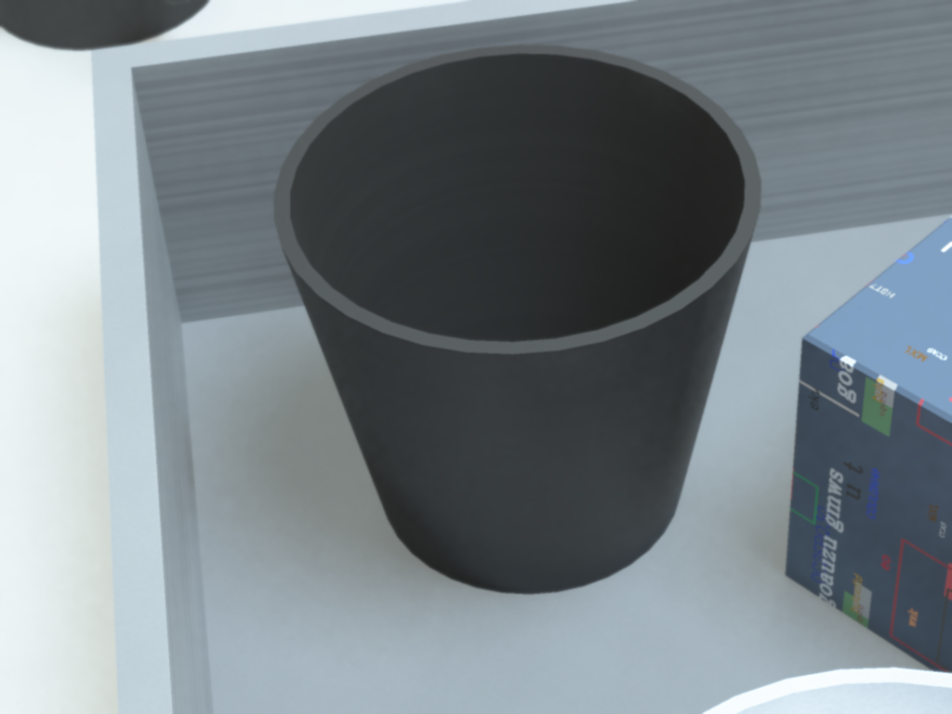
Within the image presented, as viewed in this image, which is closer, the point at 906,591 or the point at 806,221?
the point at 906,591

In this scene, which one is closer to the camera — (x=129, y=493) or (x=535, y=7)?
(x=129, y=493)

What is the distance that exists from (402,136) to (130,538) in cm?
11.8

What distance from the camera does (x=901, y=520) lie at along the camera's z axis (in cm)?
39.2

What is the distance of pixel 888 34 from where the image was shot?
47.0 cm

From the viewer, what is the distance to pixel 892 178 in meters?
0.50

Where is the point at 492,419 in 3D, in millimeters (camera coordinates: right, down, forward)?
(3, 11, 382)

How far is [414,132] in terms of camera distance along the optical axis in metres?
0.43

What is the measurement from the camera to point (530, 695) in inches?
16.21

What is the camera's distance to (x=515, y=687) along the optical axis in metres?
0.41

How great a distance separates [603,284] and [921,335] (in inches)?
3.50

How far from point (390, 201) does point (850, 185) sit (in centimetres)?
12.1

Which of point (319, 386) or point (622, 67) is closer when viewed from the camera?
point (622, 67)

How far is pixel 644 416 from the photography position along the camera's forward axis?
0.39m

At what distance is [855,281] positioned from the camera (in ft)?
1.62

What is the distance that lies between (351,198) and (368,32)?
0.141 ft

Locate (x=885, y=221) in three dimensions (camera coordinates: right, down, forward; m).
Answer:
(0.097, -0.032, 0.507)

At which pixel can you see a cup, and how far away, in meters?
(516, 252), 0.455 meters
